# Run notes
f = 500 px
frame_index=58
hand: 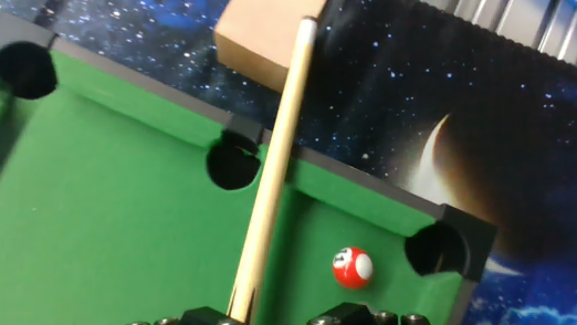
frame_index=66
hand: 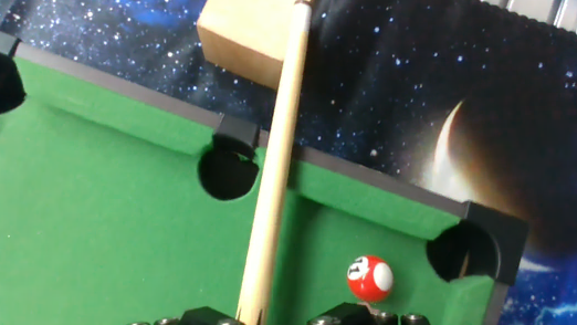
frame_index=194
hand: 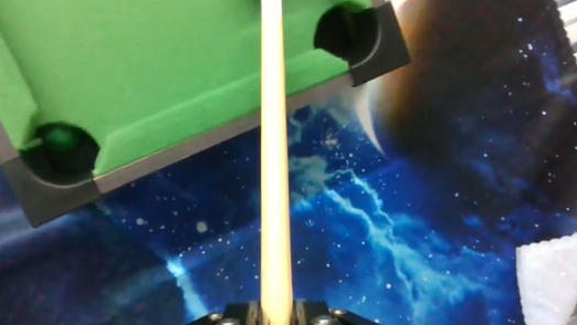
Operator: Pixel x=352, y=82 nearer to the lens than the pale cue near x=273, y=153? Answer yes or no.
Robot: no
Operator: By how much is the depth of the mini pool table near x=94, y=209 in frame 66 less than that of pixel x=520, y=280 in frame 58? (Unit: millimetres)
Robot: 100 mm
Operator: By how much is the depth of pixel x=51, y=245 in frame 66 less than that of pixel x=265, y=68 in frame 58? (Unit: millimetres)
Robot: 75 mm
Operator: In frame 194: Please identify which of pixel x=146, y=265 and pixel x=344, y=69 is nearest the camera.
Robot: pixel x=344, y=69
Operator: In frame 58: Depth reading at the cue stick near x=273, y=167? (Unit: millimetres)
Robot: 303 mm
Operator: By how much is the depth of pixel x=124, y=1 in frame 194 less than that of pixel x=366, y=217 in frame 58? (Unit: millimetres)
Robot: 42 mm
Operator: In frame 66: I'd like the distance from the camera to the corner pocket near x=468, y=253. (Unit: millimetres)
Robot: 302 mm
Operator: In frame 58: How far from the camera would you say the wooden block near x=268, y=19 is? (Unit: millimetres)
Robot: 344 mm
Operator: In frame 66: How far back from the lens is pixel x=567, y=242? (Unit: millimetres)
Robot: 357 mm
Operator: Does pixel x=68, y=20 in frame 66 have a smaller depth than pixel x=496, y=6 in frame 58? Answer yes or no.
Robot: yes
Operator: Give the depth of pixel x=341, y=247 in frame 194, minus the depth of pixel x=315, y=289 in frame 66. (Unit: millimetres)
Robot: 88 mm
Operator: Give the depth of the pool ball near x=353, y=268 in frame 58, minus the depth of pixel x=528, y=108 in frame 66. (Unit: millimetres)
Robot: -71 mm
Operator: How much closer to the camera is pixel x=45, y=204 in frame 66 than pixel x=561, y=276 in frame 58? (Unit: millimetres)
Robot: 104 mm
